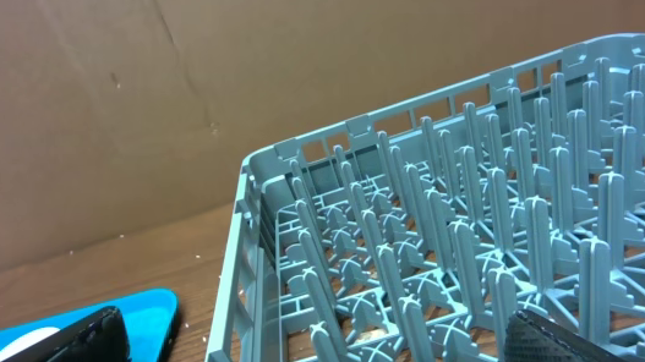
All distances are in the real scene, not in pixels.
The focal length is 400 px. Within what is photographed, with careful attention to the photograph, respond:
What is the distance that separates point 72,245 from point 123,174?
175 millimetres

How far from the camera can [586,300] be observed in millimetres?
234

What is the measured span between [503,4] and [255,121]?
380 mm

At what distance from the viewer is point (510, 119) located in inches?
19.21

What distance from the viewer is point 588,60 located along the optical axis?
48.6 cm

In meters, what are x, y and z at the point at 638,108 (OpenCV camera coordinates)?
(0.315, -0.073, 0.399)

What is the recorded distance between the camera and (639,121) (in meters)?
0.401

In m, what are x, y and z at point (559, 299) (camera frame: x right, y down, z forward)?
(0.165, 0.082, 0.276)

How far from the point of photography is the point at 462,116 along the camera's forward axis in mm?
504

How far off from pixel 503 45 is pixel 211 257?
1.625 feet

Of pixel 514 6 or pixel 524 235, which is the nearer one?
pixel 524 235

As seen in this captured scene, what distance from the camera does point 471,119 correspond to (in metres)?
0.466

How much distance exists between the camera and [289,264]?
422 mm

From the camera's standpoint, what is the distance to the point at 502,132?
0.504 meters

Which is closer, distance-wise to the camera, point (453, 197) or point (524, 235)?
point (524, 235)

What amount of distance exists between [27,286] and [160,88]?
372mm

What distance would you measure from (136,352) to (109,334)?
351mm

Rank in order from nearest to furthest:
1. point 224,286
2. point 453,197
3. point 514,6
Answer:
point 224,286
point 453,197
point 514,6

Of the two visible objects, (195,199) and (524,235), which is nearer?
(524,235)

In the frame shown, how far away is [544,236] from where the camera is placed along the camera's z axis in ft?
0.911

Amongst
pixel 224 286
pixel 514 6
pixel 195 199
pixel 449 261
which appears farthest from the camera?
pixel 195 199

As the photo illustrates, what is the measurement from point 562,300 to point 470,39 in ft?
1.308

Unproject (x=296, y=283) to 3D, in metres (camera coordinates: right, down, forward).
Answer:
(-0.025, 0.099, 0.384)
